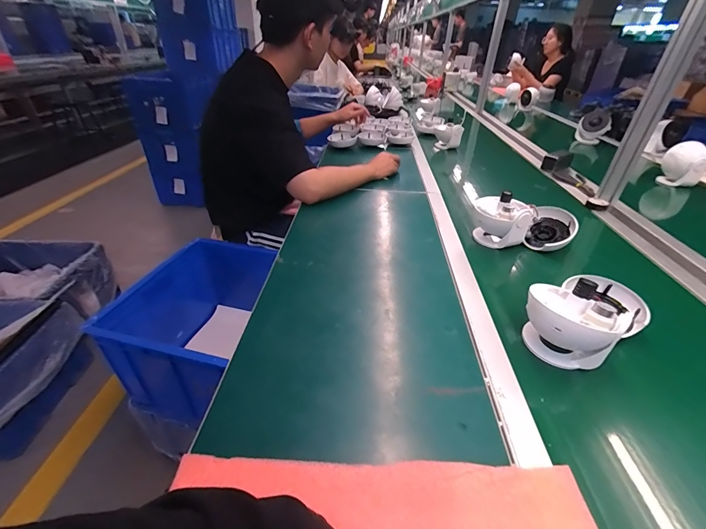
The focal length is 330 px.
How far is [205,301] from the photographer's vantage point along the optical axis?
1097 mm

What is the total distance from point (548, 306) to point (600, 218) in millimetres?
665

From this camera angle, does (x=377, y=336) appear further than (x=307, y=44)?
No

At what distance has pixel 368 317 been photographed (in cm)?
54.8

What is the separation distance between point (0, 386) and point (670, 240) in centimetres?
176.7

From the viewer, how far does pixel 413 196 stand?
968 mm

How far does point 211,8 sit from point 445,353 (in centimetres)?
274.1

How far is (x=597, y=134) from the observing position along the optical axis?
5.133 ft

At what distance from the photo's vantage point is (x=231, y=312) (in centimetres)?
116.0

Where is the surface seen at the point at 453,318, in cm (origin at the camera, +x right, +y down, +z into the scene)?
(16.6, 8.9, 54.6)

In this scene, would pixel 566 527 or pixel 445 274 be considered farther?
pixel 445 274

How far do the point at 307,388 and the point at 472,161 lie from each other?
226.4 centimetres

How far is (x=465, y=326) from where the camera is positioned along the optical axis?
524 millimetres

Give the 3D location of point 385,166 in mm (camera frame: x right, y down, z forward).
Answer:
(102, -306, 1035)

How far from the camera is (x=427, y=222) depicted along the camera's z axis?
82.7 centimetres

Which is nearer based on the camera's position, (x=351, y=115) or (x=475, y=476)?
(x=475, y=476)

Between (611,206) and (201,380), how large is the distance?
115.3 centimetres

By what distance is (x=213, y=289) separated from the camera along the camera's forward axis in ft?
3.58

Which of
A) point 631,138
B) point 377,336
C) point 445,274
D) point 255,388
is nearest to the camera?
point 255,388

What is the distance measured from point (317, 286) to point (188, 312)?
25.60 inches

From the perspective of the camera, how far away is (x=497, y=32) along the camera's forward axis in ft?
6.26

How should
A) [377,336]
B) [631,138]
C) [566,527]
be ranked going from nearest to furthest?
[566,527] < [377,336] < [631,138]

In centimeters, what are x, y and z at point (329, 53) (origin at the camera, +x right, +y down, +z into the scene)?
(-14.4, -130.3, 205.4)
